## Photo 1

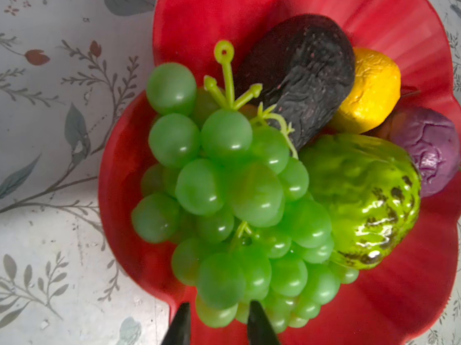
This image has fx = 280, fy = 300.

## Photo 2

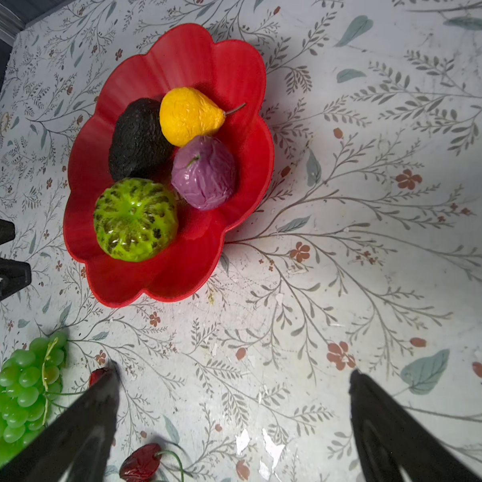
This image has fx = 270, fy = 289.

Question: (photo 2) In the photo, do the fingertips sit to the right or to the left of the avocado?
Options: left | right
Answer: right

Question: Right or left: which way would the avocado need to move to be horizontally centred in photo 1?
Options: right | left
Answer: left

